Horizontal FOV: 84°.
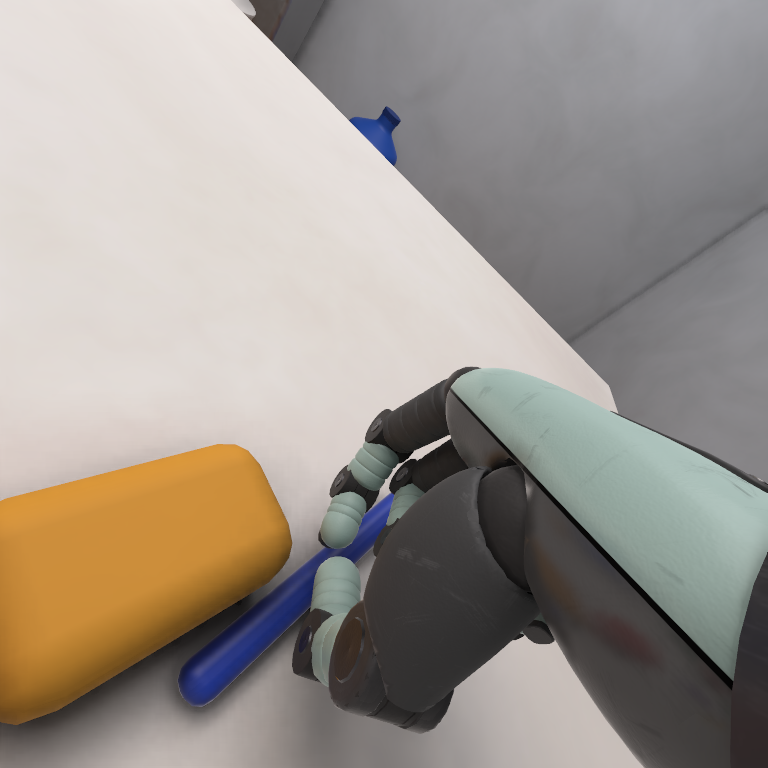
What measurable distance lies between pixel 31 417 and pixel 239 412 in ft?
0.248

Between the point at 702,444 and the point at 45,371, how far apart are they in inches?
81.75

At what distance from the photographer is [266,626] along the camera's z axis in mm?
143

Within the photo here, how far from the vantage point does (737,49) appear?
2.037m

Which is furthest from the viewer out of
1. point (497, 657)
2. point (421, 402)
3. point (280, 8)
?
point (280, 8)

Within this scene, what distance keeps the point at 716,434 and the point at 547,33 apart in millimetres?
2102

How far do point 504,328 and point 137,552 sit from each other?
1.556 feet

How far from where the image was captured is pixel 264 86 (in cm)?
45.0

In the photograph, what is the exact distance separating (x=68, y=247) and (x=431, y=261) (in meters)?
0.363

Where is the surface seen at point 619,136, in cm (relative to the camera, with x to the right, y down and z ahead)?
(129.0, -135.6, 232.7)

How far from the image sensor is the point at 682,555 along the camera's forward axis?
48 mm

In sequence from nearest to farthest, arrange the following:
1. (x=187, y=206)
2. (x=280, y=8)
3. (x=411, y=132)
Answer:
(x=187, y=206) < (x=280, y=8) < (x=411, y=132)

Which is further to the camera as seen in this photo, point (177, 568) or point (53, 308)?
point (53, 308)

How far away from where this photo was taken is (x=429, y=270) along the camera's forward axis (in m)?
0.464

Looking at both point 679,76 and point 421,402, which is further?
point 679,76

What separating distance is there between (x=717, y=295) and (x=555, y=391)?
272.1cm

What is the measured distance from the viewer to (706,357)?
1.965 m

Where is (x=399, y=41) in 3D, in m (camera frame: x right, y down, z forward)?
(0.085, -1.879, 2.330)

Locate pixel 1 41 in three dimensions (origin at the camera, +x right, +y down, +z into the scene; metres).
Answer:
(-0.210, -0.188, 0.233)

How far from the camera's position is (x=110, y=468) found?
150mm

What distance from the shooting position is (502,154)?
2.505 meters

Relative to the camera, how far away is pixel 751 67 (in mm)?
2059

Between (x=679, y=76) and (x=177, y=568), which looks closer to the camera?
(x=177, y=568)
